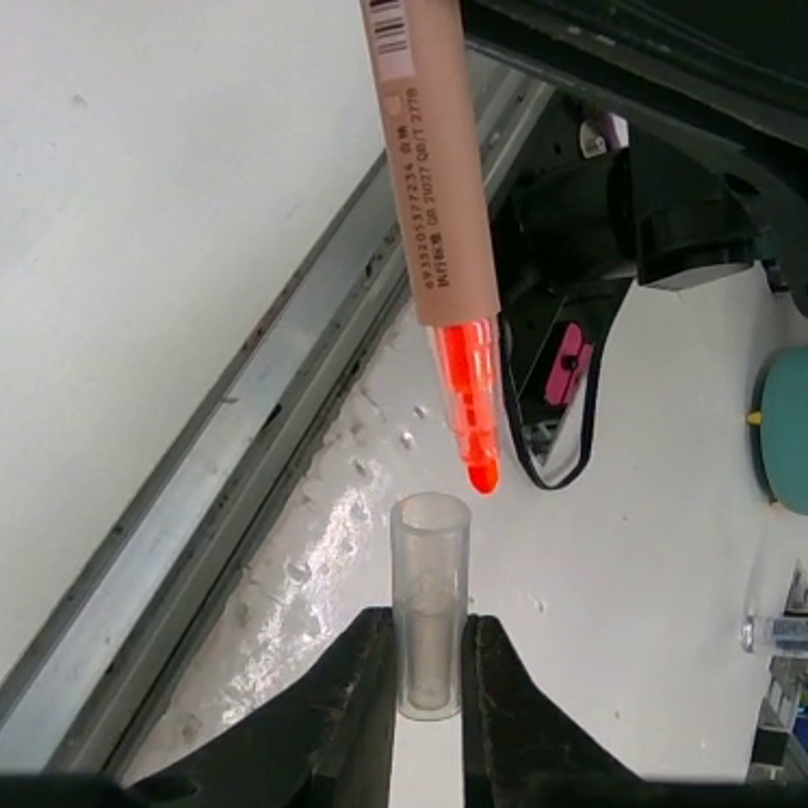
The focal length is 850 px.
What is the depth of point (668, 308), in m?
0.587
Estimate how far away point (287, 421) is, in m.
0.352
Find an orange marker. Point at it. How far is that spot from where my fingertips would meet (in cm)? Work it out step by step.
Where the fingertips would meet: pixel (425, 629), depth ≈ 14.9 cm
Orange marker: pixel (414, 33), depth ≈ 9.3 cm
Ahead = object depth - fingertip depth = 9.3 - 14.9 = -5.6 cm
Right of the fingertips ≈ 0.1 cm
Down from the fingertips ≈ -7.2 cm
Total distance = √(ahead² + right² + down²) = √((-5.6)² + 0.1² + (-7.2)²) = 9.1 cm
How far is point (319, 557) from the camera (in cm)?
34.8
